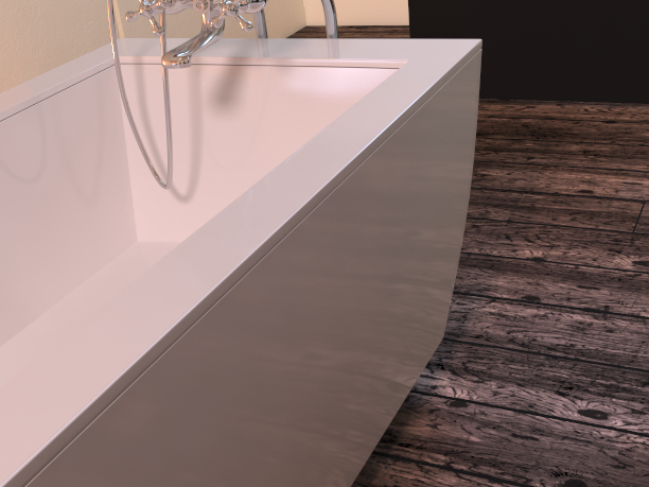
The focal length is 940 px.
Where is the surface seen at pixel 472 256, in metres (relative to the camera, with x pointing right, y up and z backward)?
(0.37, -0.03, -2.42)

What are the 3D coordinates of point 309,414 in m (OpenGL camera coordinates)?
(-0.02, -0.23, -1.25)

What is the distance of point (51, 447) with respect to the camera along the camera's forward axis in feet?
2.43

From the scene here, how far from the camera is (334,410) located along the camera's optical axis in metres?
1.34

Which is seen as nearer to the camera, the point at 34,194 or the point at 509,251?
the point at 34,194

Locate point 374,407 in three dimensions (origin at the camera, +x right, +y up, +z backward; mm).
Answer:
(82, -270, -1543)

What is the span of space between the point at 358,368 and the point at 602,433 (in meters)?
0.59

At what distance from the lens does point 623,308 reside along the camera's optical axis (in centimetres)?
214

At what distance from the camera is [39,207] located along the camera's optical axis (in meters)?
1.72

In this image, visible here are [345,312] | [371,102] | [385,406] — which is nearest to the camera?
[345,312]

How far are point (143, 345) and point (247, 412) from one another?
0.79ft

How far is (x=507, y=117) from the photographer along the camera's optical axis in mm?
3360

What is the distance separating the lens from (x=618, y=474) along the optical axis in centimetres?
165

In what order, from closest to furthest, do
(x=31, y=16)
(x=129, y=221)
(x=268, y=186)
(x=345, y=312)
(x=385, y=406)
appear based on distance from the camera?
(x=268, y=186) → (x=345, y=312) → (x=385, y=406) → (x=129, y=221) → (x=31, y=16)

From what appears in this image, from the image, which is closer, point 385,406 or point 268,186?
point 268,186

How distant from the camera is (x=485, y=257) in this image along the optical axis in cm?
241

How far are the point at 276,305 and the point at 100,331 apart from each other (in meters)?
0.26

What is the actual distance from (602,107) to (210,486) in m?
2.68

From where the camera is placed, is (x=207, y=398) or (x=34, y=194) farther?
(x=34, y=194)

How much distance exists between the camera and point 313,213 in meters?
1.15

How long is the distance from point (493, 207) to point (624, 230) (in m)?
0.36

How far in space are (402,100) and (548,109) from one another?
2.06 meters

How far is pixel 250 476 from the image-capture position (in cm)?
111
